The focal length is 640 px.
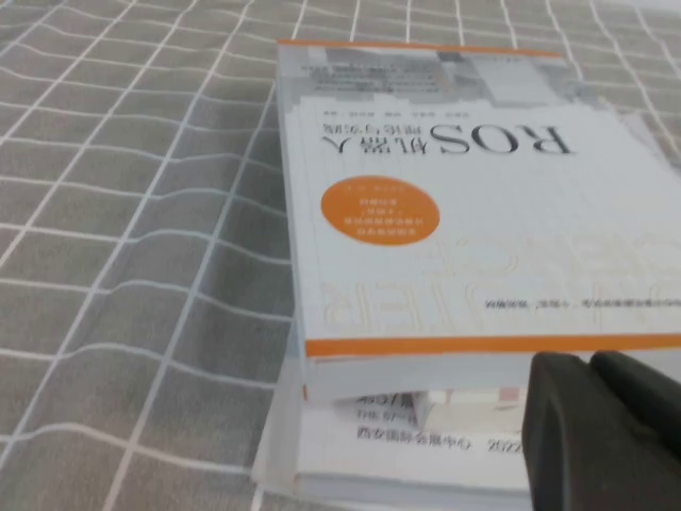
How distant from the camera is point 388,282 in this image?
243mm

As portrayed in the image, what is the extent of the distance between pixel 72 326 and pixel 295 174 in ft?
0.398

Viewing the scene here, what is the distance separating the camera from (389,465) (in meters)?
0.237

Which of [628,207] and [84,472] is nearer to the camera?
[84,472]

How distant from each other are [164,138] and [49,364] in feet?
0.621

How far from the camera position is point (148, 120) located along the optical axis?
0.433m

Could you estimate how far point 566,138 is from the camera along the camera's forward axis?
0.339m

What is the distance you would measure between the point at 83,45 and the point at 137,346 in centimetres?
33.6

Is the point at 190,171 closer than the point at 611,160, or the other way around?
the point at 611,160

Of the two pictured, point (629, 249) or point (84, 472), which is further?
point (629, 249)

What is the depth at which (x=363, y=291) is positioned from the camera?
238mm

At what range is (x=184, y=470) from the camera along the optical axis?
0.239 m

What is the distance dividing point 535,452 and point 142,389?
0.190 meters

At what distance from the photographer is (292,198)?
0.925 ft

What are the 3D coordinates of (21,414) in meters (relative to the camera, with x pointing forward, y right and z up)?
(0.255, -0.122, -0.059)

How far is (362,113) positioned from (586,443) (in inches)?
11.19

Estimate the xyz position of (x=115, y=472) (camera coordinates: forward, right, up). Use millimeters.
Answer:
(235, -79, -75)

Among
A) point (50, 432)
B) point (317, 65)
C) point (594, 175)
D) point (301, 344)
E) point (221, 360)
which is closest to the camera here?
point (301, 344)

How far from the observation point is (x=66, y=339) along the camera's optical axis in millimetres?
286

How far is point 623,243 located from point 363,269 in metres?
0.115

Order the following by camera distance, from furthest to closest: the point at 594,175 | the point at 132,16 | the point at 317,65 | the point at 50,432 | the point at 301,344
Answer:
1. the point at 132,16
2. the point at 317,65
3. the point at 594,175
4. the point at 50,432
5. the point at 301,344

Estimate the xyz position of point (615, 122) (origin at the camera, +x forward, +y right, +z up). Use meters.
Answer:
(0.360, 0.156, 0.078)

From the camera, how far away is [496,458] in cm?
24.2
